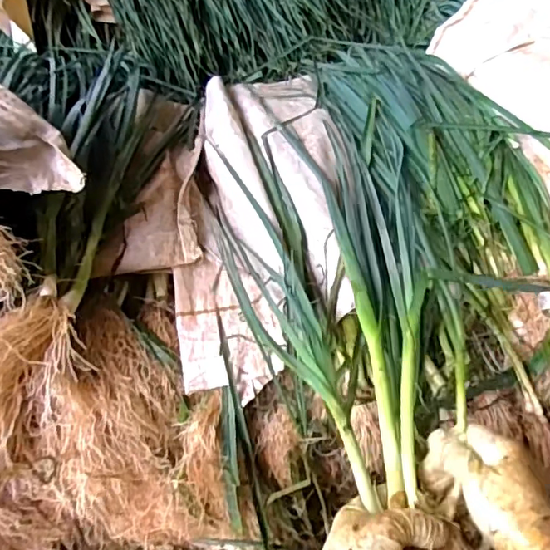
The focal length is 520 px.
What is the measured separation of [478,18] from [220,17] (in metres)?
0.53

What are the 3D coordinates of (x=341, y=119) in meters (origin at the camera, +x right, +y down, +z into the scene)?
(0.113, -0.263, 0.849)

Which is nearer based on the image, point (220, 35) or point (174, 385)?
point (174, 385)

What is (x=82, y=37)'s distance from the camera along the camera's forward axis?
43.61 inches

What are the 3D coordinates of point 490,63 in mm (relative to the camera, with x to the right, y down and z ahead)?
(361, -354, 814)

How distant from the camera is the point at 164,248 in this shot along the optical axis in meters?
0.70

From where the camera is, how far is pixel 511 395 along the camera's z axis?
0.59 meters

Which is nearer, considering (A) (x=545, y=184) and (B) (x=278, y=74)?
(A) (x=545, y=184)

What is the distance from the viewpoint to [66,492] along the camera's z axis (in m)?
0.60

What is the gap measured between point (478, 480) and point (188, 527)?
419mm

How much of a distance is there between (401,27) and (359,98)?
1.376ft

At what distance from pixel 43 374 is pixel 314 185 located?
1.326 ft

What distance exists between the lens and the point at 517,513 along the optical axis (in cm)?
35.6

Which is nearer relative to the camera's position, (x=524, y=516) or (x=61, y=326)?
(x=524, y=516)

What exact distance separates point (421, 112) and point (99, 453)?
2.082 feet

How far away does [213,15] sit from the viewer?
1077 mm

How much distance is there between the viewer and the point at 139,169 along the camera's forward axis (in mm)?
776

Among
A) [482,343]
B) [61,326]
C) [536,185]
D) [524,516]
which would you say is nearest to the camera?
[524,516]

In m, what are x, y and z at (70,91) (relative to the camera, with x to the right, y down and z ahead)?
(-0.333, -0.302, 0.862)

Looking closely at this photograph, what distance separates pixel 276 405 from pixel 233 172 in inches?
13.92

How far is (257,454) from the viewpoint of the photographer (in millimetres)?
639

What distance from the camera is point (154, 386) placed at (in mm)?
632

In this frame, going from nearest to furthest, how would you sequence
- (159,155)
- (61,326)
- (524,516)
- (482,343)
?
(524,516)
(61,326)
(482,343)
(159,155)
